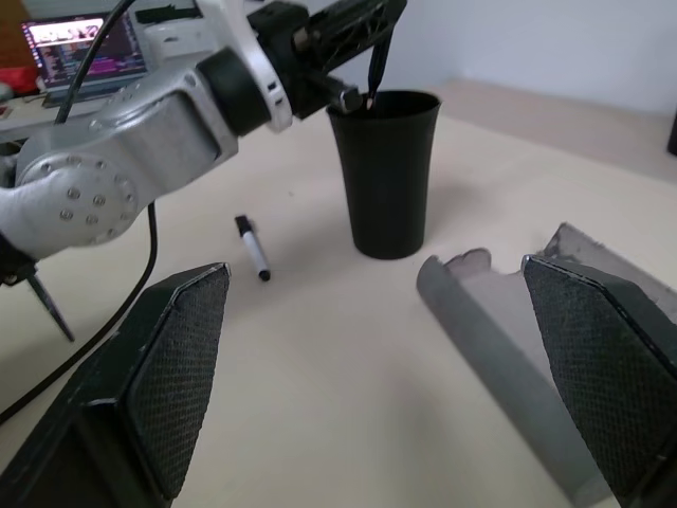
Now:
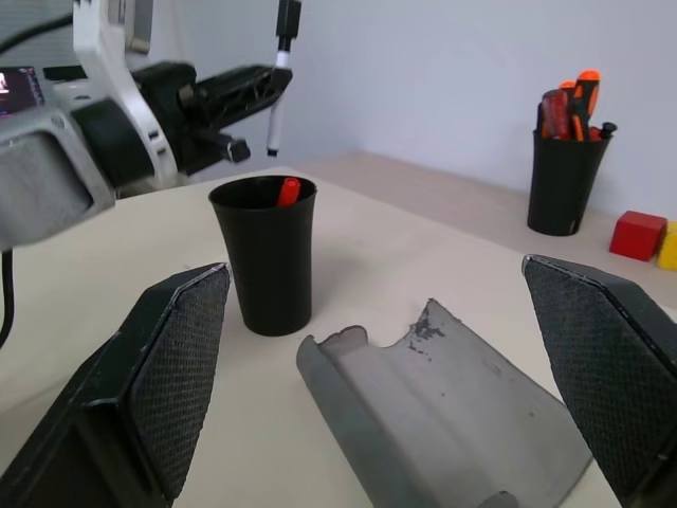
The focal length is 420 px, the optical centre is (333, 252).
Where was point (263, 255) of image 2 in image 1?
[383, 171]
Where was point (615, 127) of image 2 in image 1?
out of view
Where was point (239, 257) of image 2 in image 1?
[354, 176]
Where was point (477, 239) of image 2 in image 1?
[606, 166]
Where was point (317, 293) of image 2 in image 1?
[428, 219]
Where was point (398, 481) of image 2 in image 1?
[540, 404]
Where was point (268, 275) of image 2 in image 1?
[386, 194]
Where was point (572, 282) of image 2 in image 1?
on the gripper
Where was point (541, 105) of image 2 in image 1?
out of view
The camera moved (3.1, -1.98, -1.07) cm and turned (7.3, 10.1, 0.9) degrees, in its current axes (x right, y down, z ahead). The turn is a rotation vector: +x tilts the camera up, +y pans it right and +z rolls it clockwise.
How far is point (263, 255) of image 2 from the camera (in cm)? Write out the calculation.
Same point in image 1: (383, 171)
Lens distortion: small
Without the rotation = (383, 171) rotated by (-7.3, -10.1, -0.9) degrees = (308, 226)
Disparity in x = 308 - 263 = 45 px
Pixels from centre = 308 - 333 = -25 px
Depth = (focal length · move right - pixels from centre · move ahead) / disparity = (420 · 3.1 - (-25) · (-1.07)) / 45 = (1302 - 26.75) / 45 = 1275.25 / 45 = 28.3 cm
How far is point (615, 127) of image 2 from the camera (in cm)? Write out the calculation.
Same point in image 1: out of view, so can't triangulate
Depth by eye ≈ 43.7 cm
